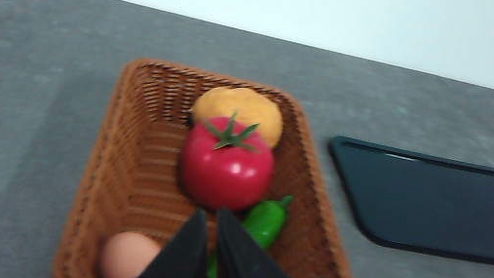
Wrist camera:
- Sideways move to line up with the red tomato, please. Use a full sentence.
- Measured left/right from the fingertips, the red tomato sits 1.1 centimetres to the right.
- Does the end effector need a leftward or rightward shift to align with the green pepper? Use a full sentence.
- In this image, the green pepper sits on the gripper's right.
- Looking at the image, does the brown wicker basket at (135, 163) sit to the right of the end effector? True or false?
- False
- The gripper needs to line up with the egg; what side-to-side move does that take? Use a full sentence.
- The horizontal offset in the image from the tool tip to the egg is 5.6 centimetres to the left.
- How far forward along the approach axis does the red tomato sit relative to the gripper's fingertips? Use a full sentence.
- In the pointing direction, the distance still to close between the jaws and the red tomato is 21.4 centimetres.
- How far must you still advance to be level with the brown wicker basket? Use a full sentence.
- To be level with the brown wicker basket, the gripper must still advance 26.4 centimetres.
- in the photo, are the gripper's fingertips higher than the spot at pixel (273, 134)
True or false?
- False.
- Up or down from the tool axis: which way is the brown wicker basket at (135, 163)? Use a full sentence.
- For pointing at the brown wicker basket at (135, 163), the required vertical shift in the gripper frame is down.
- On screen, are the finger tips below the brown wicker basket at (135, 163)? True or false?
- True.
